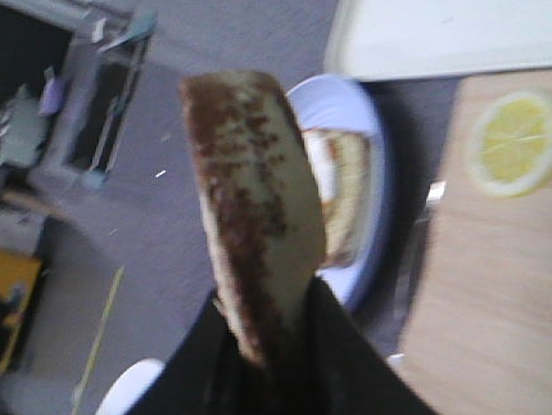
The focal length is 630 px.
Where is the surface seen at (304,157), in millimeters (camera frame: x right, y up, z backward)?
(5, 8, -106)

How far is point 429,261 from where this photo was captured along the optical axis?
1.191 feet

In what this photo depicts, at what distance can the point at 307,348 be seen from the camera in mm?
96

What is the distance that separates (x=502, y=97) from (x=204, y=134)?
0.928 ft

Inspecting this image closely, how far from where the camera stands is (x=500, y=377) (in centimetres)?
30.5

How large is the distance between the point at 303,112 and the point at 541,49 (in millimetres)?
221

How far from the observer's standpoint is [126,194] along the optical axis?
3.332 ft

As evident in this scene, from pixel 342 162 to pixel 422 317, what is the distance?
135 millimetres

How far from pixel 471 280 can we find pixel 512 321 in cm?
3.3

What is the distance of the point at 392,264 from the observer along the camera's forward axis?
418mm

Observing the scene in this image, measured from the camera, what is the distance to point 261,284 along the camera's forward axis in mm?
96

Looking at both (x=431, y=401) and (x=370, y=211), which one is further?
(x=370, y=211)

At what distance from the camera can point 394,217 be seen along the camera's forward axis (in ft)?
1.402

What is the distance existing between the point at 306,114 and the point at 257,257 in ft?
1.471

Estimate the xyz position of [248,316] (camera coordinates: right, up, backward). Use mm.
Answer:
(-4, -16, -95)

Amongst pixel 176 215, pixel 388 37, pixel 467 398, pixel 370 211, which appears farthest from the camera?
pixel 176 215

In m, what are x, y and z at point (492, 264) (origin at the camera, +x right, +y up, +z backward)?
(0.108, -0.028, -0.325)

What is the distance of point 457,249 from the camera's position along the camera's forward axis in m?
0.347

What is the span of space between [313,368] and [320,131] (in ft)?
1.328

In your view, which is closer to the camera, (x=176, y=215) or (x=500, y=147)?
(x=500, y=147)

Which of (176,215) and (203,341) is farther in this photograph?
(176,215)

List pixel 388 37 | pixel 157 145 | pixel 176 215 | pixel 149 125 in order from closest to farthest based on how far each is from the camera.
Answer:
pixel 388 37 → pixel 176 215 → pixel 157 145 → pixel 149 125

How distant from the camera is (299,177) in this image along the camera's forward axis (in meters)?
0.102
